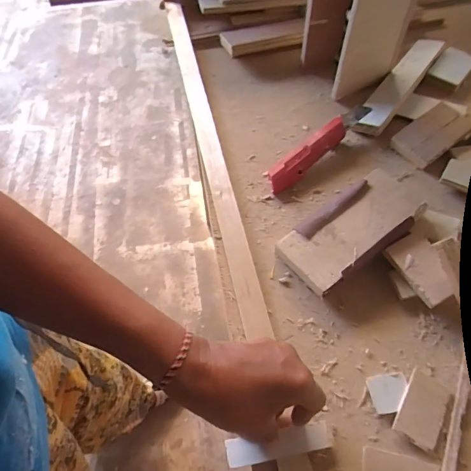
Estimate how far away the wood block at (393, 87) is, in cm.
51.9
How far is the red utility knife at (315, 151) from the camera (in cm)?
46.6
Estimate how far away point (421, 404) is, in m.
0.312
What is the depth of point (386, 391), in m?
0.322
